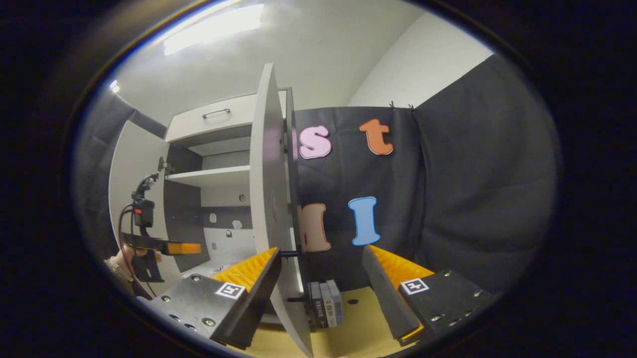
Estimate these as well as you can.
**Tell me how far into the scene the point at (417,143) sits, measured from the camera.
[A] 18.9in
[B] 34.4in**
B

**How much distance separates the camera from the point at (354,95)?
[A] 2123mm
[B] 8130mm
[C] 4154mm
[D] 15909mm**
A

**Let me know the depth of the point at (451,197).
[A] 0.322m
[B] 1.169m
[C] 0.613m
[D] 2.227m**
C

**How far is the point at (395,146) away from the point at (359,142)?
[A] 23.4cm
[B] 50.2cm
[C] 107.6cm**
A

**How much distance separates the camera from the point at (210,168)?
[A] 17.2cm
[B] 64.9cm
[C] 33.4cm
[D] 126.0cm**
B

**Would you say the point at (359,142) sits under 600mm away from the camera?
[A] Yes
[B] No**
B

